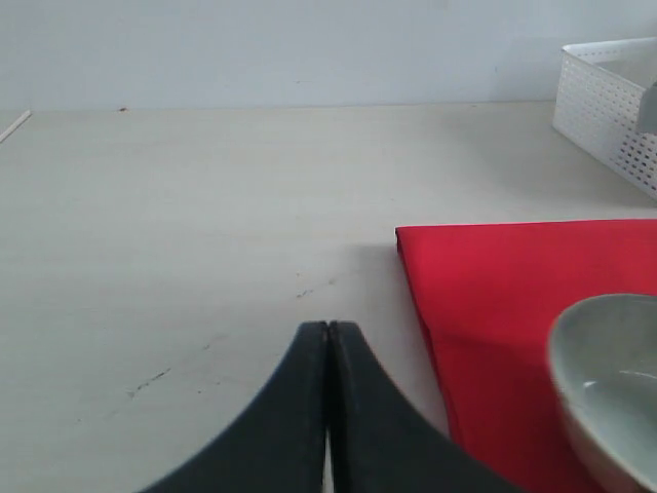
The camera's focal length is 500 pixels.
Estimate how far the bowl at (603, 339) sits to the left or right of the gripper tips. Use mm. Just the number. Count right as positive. 151
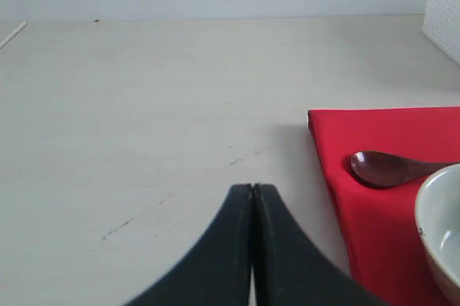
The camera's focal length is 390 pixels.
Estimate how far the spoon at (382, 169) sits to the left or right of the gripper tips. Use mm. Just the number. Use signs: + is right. 115
